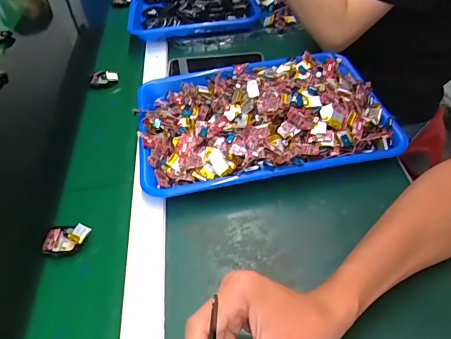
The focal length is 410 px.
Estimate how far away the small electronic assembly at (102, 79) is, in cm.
71.6
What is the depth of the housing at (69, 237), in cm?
47.1
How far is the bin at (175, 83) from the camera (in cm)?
56.0
